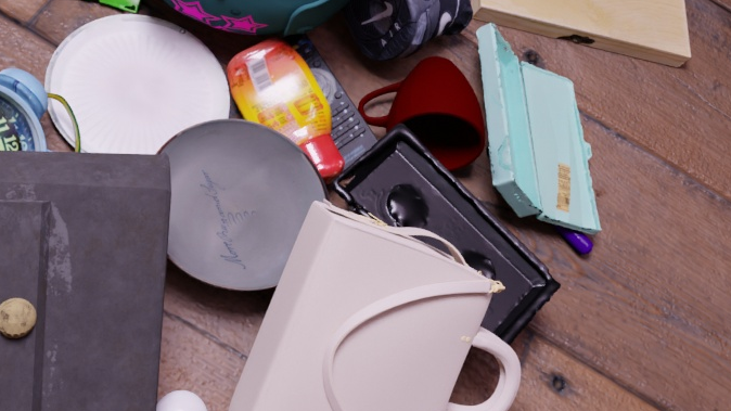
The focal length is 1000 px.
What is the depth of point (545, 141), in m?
0.911
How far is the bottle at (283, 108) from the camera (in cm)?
86.5
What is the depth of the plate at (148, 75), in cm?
85.3
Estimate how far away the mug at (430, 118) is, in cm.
90.6
